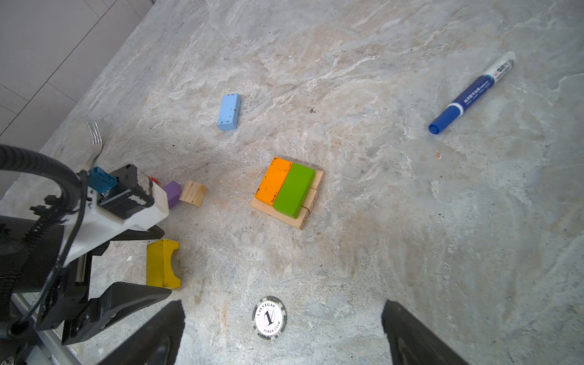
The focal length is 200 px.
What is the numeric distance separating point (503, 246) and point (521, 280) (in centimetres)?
3.0

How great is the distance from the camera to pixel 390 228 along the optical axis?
0.234m

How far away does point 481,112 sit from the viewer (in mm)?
253

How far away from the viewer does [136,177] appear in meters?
0.176

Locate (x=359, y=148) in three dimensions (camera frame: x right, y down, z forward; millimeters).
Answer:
(107, -60, 278)

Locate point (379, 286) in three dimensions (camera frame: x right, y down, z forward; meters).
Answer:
(0.105, 0.090, 0.217)

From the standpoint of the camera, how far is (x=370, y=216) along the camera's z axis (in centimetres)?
24.4

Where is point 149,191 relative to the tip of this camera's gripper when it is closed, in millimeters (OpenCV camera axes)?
(-114, -55, 86)

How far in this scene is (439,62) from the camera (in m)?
0.292

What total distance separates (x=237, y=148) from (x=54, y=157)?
0.453 meters

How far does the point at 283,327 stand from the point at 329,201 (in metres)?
0.145

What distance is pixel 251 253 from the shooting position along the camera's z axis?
10.48 inches

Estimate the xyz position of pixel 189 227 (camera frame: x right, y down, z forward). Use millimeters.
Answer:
(-135, 42, 304)

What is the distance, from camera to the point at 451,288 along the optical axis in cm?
20.2

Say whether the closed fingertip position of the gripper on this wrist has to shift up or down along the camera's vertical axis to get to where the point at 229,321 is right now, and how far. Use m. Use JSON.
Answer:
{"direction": "down", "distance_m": 0.089}

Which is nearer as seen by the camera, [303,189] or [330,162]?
[303,189]

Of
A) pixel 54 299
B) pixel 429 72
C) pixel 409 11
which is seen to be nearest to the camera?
pixel 54 299

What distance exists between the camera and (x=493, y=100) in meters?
0.255

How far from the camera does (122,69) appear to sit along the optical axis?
517 millimetres

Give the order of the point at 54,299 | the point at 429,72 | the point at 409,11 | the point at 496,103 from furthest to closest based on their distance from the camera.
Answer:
the point at 409,11
the point at 429,72
the point at 496,103
the point at 54,299

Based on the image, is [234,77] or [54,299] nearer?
[54,299]

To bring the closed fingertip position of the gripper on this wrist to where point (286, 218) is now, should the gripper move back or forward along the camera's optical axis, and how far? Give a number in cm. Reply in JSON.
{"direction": "forward", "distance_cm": 16.0}

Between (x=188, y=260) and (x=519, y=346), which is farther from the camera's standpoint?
(x=188, y=260)

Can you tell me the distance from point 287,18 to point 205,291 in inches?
19.32

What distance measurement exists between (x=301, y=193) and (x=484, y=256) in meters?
0.192

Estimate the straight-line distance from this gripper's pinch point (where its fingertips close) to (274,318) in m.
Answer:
0.156

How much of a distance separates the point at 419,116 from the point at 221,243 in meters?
0.311
